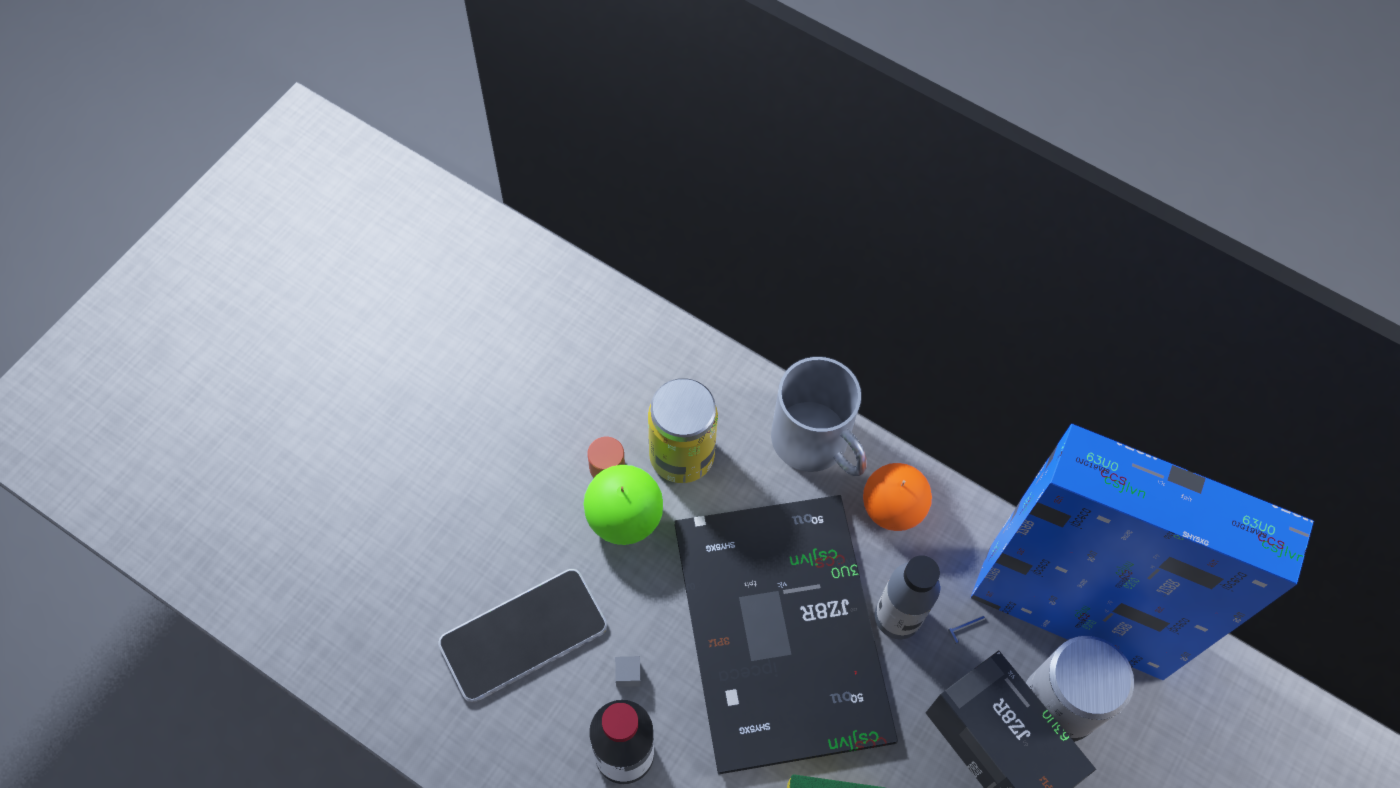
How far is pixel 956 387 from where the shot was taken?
1.87m

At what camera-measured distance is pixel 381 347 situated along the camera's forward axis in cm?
142.7

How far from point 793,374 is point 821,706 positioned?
31.9 cm

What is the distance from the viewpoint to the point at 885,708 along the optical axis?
1264 mm

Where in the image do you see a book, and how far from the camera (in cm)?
(782,635), 129.2 cm

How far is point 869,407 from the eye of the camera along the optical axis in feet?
6.79

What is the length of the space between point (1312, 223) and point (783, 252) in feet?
3.34

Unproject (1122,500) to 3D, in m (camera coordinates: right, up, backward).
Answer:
(0.327, -0.082, -1.045)

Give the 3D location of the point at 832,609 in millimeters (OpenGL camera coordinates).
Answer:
(128, -208, -1304)

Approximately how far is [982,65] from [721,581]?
4.664 feet

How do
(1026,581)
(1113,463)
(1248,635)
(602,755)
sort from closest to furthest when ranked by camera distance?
(1113,463) < (602,755) < (1026,581) < (1248,635)

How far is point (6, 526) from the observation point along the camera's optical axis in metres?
2.00

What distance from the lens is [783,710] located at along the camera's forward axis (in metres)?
1.26

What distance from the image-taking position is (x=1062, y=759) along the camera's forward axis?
1.18 meters

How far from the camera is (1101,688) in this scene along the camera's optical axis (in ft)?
3.86

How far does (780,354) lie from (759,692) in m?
0.91

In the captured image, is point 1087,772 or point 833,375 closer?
point 1087,772

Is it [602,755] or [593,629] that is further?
[593,629]
